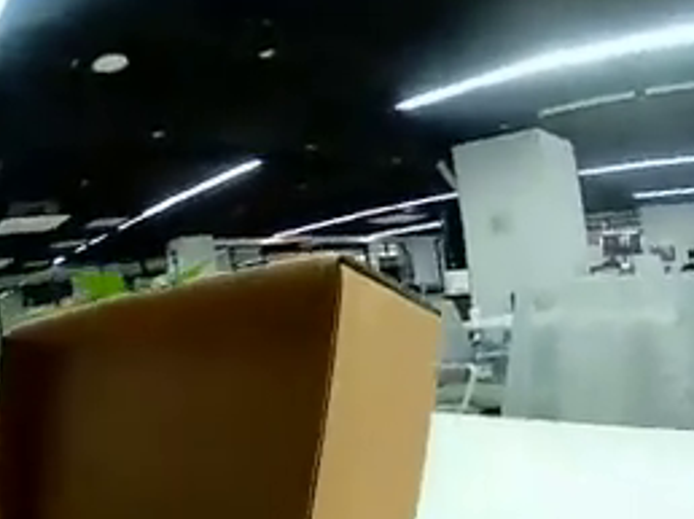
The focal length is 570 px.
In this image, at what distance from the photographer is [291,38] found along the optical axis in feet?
10.95

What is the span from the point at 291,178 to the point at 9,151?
2.58 metres

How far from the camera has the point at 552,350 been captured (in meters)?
1.08

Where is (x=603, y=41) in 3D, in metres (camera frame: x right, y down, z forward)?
(1.722, -1.535, 3.337)

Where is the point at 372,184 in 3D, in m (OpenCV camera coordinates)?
(0.248, -0.716, 5.334)

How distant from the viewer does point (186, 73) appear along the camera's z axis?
354.4 cm

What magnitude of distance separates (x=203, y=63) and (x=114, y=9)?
0.84 m

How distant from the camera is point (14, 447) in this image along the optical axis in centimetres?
29.3

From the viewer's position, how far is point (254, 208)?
558.3 cm

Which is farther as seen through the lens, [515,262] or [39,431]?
[515,262]

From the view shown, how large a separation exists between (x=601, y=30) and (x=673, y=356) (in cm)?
307.3

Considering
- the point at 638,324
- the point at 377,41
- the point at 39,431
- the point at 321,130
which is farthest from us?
the point at 321,130

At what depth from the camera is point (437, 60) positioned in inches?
147.11

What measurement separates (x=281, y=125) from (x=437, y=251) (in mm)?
1897

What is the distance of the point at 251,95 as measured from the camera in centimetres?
402.8

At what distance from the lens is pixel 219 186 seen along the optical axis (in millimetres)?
5397

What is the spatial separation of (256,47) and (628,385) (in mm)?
3057

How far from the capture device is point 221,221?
18.326 feet

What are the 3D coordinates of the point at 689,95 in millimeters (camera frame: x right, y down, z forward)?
(3020, -1613, 4216)

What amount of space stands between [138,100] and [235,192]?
1.79 m

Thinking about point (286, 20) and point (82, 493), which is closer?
point (82, 493)

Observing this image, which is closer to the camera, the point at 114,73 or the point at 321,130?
the point at 114,73

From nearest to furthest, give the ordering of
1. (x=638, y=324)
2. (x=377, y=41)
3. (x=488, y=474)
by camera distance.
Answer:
(x=488, y=474) < (x=638, y=324) < (x=377, y=41)
